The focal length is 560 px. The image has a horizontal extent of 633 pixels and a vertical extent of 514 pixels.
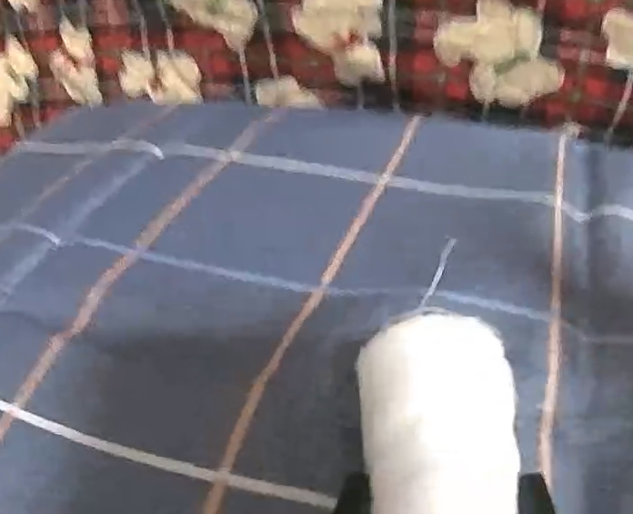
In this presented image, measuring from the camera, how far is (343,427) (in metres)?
0.16

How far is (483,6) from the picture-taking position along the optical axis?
0.28 metres

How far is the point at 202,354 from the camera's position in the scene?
187 mm

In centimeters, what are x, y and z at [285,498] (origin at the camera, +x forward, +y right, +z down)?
(13.9, -1.0, 6.3)

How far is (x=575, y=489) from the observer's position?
134 mm

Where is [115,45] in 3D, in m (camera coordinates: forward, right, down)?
(0.398, -0.164, -0.169)

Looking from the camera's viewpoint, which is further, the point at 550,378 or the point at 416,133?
the point at 416,133

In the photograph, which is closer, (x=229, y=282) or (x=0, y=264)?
(x=229, y=282)

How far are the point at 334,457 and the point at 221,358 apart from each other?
5.6cm

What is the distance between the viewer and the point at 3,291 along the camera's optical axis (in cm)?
22.7

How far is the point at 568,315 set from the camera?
19.1cm

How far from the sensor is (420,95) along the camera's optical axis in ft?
1.11

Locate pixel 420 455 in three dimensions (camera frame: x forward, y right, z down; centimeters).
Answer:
(10.2, 2.0, 3.8)

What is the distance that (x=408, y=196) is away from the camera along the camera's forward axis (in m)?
0.27

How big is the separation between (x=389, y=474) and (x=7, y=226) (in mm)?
260

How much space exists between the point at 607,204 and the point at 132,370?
0.775ft

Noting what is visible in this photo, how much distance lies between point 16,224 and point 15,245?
23 millimetres

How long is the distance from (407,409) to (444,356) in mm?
16

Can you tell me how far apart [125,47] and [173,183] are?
0.18 metres

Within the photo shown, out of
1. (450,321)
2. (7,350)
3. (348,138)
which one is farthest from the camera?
(348,138)

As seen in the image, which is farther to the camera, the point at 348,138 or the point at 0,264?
the point at 348,138

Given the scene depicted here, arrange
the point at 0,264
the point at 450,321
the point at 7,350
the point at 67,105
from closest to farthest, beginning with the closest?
1. the point at 450,321
2. the point at 7,350
3. the point at 0,264
4. the point at 67,105

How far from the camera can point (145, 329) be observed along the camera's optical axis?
20.0 centimetres
